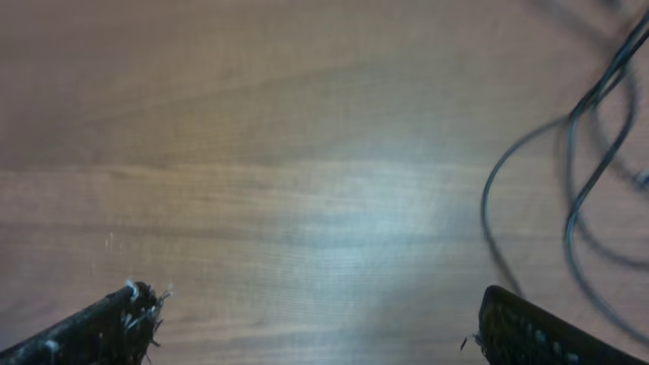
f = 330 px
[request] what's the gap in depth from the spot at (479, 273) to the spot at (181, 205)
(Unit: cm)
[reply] 7.7 cm.
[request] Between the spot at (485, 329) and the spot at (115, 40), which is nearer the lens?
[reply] The spot at (485, 329).
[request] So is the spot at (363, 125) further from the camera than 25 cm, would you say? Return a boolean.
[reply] True
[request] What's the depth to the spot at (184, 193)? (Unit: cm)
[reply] 37.8 cm.
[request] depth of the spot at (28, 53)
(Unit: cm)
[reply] 48.6 cm.
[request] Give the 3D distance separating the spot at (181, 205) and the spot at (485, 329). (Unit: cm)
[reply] 35.1 cm.
